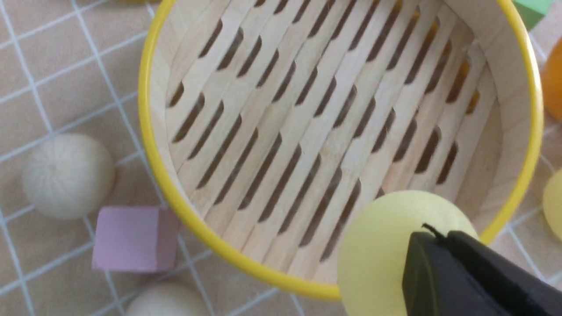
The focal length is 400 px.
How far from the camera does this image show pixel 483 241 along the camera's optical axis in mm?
198

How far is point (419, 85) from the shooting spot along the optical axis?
25.5 centimetres

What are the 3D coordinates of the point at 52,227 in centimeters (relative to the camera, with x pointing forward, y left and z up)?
(25.4, 14.7, -4.1)

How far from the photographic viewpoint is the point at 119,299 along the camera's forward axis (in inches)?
9.59

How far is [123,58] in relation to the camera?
284 millimetres

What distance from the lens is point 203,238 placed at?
191mm

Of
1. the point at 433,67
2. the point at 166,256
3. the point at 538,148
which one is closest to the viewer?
the point at 538,148

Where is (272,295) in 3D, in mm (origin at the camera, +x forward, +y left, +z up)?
(246, 6, -82)

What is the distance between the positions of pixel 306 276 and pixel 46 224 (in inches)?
6.65

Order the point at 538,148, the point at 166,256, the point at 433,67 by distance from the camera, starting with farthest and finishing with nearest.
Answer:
the point at 433,67
the point at 166,256
the point at 538,148

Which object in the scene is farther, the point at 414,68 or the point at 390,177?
the point at 414,68

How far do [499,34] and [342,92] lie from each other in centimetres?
9.6

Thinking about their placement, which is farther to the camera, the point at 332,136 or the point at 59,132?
the point at 59,132

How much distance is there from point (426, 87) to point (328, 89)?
0.062m

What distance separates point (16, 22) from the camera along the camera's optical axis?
0.289 meters

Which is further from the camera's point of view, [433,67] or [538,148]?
[433,67]

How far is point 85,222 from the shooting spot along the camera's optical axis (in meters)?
0.255

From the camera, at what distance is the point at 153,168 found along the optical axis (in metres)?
0.199

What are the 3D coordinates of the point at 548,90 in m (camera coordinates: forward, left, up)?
(0.263, -0.176, 0.048)

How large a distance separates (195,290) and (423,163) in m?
0.161

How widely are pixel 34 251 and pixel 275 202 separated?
155 mm

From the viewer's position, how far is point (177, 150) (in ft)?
0.781

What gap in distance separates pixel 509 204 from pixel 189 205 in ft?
0.526
